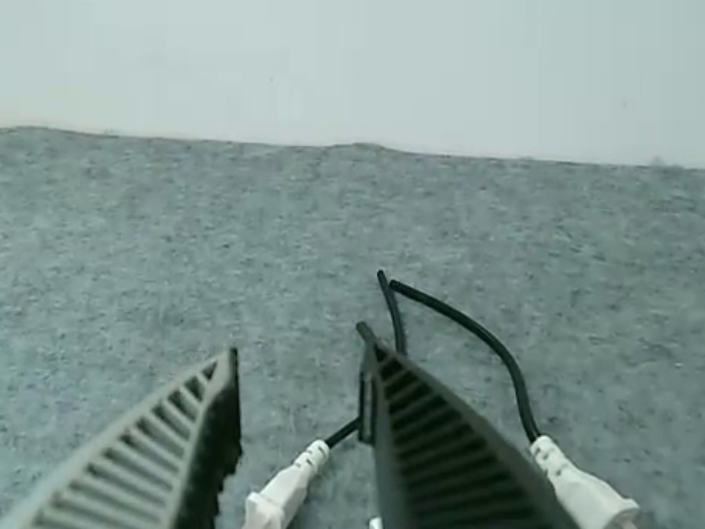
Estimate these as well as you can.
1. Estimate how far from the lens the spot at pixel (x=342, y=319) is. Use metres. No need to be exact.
Roughly 0.33 metres from the viewpoint.
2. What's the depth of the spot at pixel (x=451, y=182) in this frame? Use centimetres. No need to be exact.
Approximately 44 centimetres.
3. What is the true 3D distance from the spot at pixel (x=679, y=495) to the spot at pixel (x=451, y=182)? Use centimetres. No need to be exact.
Roughly 23 centimetres in a straight line.
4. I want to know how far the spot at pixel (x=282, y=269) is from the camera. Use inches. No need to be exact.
14 inches.
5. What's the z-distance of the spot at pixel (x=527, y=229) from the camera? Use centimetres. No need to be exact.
That's 39 centimetres.
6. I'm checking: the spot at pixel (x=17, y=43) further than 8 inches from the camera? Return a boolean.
true
